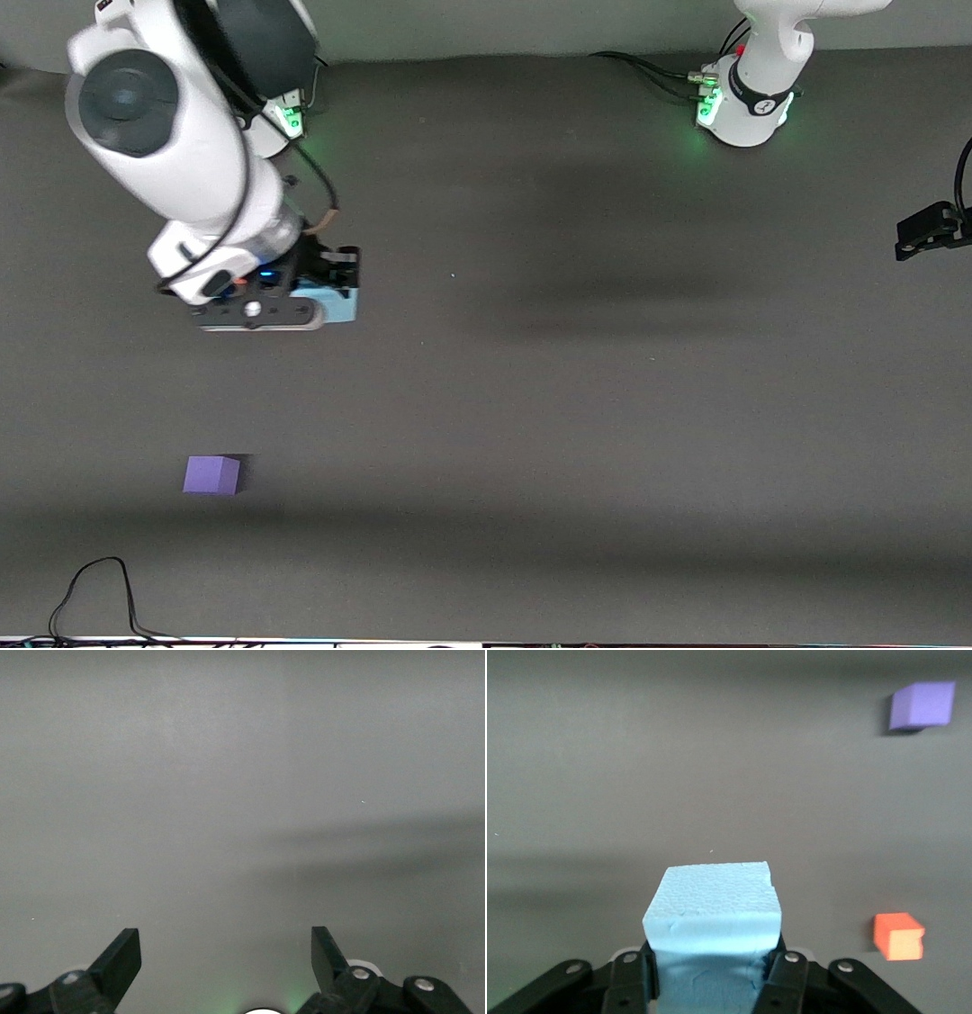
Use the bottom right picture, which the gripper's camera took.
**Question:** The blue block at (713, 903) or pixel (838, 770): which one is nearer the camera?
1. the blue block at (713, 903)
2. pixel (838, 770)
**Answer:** 1. the blue block at (713, 903)

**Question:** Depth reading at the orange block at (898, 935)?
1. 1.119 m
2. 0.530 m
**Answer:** 2. 0.530 m

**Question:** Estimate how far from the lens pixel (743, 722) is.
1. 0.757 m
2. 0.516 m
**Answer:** 2. 0.516 m

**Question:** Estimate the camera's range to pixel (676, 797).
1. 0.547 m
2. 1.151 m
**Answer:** 1. 0.547 m

